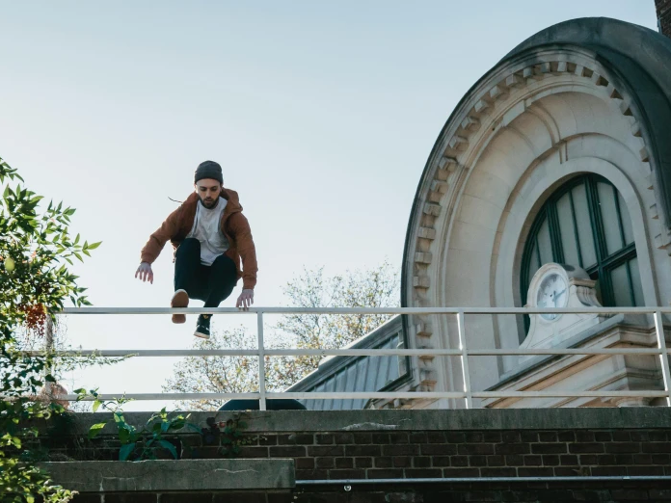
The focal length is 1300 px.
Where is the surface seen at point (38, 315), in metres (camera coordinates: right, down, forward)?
(-1.91, 0.41, 8.34)

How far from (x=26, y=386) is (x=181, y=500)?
142 centimetres

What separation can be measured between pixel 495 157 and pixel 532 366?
11.5 feet

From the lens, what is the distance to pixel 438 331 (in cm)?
1802

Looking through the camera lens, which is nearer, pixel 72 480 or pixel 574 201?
pixel 72 480

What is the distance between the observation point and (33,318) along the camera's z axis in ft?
27.5

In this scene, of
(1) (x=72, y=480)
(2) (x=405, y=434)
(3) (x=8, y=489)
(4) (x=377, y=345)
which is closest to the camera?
(3) (x=8, y=489)

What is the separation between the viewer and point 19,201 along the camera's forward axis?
7.34 metres

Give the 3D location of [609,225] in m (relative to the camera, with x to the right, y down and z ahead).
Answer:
(3.37, -0.31, 16.00)

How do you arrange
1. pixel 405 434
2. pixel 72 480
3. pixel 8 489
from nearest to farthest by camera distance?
pixel 8 489 → pixel 72 480 → pixel 405 434

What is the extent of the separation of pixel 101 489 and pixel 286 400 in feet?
10.3

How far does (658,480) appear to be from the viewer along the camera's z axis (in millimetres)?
9955

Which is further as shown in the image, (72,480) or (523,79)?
(523,79)

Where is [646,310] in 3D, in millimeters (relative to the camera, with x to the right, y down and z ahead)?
(2560, 488, 10729)

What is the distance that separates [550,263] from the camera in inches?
640

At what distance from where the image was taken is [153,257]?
1046 centimetres

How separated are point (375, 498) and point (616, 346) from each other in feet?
18.6

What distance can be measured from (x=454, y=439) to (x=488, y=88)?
8342 millimetres

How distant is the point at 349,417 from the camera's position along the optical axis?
9719 mm

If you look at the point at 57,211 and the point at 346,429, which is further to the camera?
the point at 346,429

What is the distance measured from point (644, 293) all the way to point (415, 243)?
14.0 feet

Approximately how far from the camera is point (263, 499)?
8.53 meters

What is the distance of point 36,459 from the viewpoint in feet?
28.9
